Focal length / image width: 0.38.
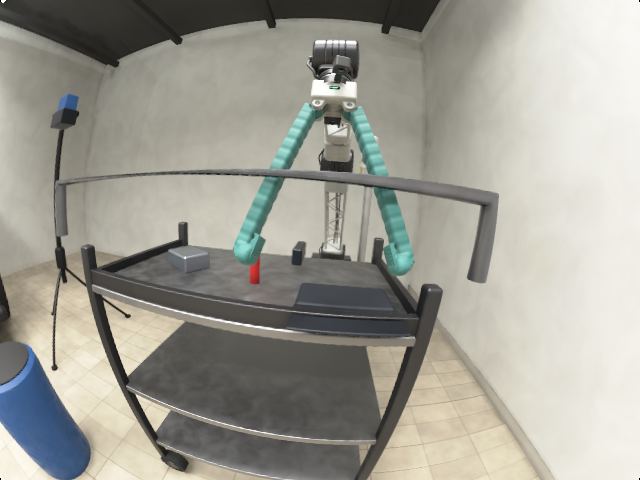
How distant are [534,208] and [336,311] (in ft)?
4.549

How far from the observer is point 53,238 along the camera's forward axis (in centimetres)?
237.0

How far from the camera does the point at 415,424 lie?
3.264 feet

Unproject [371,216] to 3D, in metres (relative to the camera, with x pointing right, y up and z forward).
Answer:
(0.652, 0.298, 2.988)

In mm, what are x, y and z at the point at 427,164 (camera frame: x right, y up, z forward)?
(1354, 951, 2721)

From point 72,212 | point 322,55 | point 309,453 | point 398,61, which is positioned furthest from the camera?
point 72,212

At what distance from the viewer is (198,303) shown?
1.309ft

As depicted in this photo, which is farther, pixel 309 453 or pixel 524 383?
pixel 524 383

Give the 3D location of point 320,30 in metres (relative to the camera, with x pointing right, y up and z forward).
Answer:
(0.007, 3.000, 2.524)

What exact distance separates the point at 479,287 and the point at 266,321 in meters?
1.739

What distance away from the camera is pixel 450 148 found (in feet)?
6.861

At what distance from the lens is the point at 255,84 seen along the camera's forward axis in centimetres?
272.0

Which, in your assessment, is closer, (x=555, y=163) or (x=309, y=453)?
(x=309, y=453)

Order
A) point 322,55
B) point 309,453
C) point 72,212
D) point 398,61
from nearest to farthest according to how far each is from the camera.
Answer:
point 322,55, point 309,453, point 398,61, point 72,212

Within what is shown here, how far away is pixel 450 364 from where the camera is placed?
1.519 m

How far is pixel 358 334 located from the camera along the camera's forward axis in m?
0.347

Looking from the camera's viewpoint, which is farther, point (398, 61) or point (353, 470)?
point (398, 61)

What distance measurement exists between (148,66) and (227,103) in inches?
81.17

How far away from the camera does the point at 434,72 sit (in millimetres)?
2271

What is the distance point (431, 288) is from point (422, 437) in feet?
3.804

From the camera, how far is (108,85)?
268.7cm

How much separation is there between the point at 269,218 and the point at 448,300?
7.540ft

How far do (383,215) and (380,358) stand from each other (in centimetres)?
165.8
